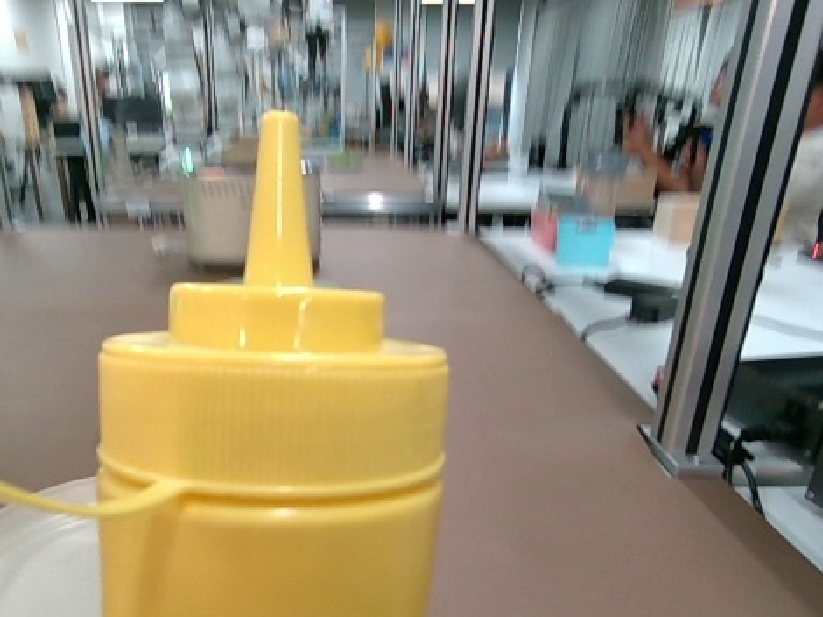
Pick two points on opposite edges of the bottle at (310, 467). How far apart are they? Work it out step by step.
Real size ≈ 5.1 cm
Edge pixels: (100, 467), (440, 467)
Size in the image = 440 - 100 = 340 px
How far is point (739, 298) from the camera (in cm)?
53.3
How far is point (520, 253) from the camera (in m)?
1.42
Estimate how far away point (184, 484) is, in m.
0.09
